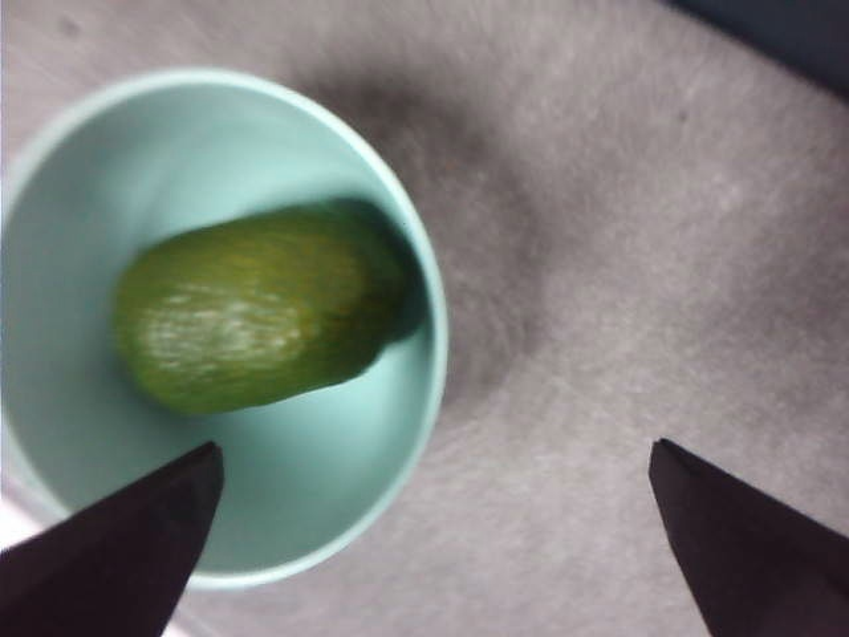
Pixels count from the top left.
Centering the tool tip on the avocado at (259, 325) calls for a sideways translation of 0.042 meters left.
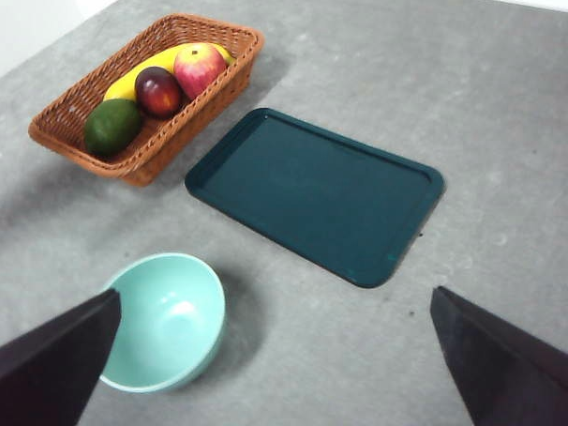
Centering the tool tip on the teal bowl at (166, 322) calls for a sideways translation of 0.104 meters left.
